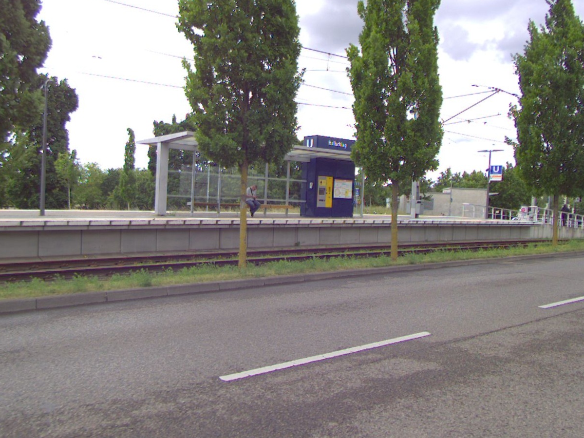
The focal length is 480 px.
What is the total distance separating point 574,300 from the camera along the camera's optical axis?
840 centimetres

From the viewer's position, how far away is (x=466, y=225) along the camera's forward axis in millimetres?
27256

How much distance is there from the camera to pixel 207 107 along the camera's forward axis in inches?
381

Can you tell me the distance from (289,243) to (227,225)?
9.23 ft

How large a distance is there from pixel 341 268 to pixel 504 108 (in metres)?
14.1

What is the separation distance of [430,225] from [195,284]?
19.0 meters

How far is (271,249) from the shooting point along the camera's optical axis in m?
16.5

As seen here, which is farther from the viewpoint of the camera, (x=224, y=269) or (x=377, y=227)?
(x=377, y=227)

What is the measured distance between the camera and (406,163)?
13.4m

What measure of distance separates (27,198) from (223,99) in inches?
1139

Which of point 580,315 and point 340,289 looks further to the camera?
point 340,289

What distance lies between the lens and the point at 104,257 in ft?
41.5

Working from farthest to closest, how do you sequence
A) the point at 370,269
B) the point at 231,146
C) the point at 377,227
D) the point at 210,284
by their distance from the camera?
the point at 377,227, the point at 370,269, the point at 231,146, the point at 210,284

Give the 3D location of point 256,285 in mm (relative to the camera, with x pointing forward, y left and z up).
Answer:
(8605, 646, -1139)

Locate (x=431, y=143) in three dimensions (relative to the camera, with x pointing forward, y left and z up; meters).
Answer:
(12.69, -3.52, 1.85)

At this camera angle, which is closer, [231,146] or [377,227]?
[231,146]

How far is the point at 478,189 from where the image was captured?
179 ft

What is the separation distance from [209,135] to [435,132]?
6.31 metres

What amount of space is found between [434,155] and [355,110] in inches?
93.7

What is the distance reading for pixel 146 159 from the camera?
44.7 metres

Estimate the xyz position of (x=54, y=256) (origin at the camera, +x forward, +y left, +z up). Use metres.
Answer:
(11.80, 6.13, -0.95)

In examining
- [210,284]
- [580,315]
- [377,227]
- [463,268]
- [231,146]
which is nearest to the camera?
[580,315]

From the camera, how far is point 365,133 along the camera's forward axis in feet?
43.3
